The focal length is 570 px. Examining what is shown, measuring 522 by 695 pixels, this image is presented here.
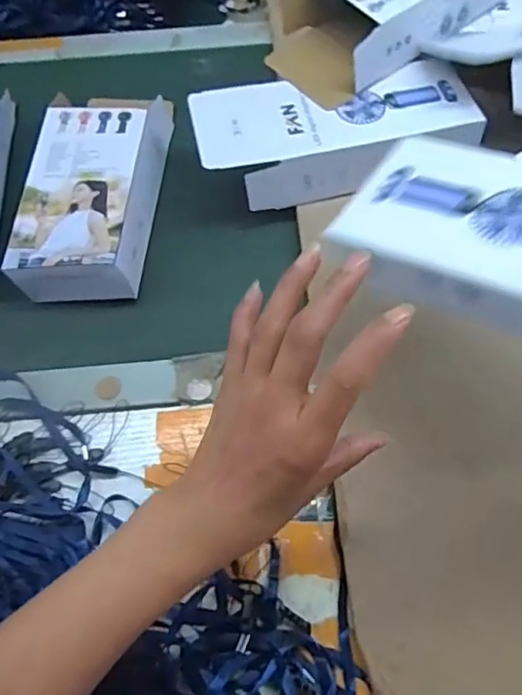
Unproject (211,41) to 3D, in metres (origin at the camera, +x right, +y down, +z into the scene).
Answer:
(-0.056, -0.358, 0.665)

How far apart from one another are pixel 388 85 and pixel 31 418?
43.3cm

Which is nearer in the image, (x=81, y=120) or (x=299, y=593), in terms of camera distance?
(x=299, y=593)

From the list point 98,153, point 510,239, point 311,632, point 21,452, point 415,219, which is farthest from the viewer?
point 98,153

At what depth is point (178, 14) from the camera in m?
0.72

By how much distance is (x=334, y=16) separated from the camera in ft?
1.82

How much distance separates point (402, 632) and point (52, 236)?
1.321 feet

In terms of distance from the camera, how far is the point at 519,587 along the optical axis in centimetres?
38.4

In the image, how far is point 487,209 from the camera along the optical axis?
1.076 feet

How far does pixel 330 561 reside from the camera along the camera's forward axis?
410mm

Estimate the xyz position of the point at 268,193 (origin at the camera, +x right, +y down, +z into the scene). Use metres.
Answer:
(0.008, -0.139, 0.512)

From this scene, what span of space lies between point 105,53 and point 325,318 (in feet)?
1.88

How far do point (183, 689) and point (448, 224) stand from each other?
0.33 m

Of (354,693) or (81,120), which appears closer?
(354,693)

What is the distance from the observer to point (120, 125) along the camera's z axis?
0.54m

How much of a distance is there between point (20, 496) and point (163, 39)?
54.0cm

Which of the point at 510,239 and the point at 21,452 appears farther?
the point at 21,452

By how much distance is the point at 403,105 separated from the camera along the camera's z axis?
1.673 ft

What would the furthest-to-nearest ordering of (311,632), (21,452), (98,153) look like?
(98,153) → (21,452) → (311,632)

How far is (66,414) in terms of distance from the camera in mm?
463

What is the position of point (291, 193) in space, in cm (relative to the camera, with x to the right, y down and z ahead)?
(2.9, -14.1, 51.7)

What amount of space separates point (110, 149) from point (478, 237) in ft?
1.18

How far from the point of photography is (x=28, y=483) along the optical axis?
436 mm
